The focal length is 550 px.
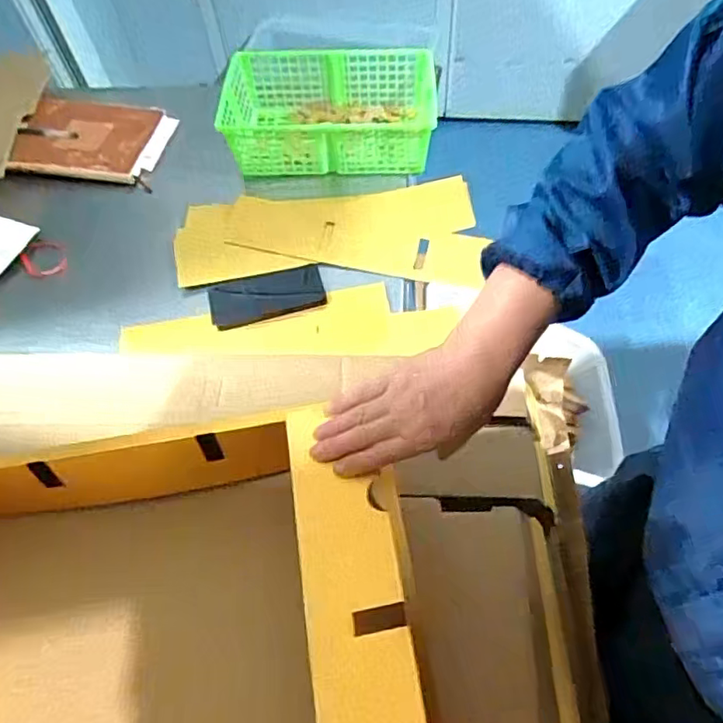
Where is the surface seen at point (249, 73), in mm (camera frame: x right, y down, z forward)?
(-181, -469, 929)

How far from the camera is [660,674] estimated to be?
498mm

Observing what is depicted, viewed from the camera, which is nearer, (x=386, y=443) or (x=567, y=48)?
(x=386, y=443)

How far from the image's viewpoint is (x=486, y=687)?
0.51m

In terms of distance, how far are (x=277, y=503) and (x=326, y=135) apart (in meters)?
0.55

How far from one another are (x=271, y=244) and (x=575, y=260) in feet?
1.76

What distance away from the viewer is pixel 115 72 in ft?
6.73

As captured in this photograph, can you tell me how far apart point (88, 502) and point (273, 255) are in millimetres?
429

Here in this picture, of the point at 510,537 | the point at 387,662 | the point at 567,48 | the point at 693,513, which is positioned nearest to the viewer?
the point at 693,513

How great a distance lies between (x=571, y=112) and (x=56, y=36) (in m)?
1.78

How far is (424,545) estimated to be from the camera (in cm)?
57.9

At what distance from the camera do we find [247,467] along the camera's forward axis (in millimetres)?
526

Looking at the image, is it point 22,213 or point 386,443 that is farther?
point 22,213

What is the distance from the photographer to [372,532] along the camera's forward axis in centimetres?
45.5

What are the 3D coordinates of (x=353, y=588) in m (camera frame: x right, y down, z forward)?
(-0.006, 0.182, 0.440)

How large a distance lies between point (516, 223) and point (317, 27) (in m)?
1.70

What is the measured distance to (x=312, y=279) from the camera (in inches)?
31.79

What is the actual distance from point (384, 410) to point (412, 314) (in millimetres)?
327

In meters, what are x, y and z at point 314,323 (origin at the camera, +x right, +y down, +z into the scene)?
(-0.063, -0.052, 0.763)

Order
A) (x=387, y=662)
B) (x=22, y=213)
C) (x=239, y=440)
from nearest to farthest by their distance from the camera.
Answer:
(x=387, y=662) → (x=239, y=440) → (x=22, y=213)

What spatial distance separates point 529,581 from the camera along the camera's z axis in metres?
0.56

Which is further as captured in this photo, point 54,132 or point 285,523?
point 54,132

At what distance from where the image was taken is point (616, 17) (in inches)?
68.41
